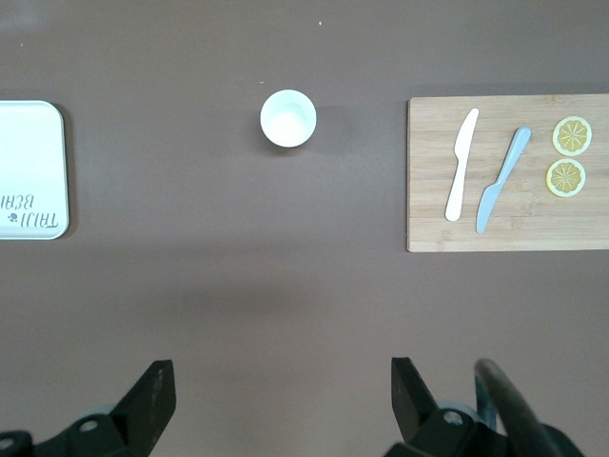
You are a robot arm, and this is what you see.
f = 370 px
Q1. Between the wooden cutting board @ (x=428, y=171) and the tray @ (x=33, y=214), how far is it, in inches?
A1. Around 25.3 in, point to point.

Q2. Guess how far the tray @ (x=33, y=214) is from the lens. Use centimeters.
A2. Roughly 60.0 cm from the viewpoint.

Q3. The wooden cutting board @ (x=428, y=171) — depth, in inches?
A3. It's about 22.4 in away.

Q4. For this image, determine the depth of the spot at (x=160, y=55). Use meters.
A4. Somewhere near 0.576 m.

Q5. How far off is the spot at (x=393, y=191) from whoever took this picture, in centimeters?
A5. It's roughly 58.5 cm from the lens.

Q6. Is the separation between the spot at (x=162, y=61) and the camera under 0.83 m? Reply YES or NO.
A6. YES

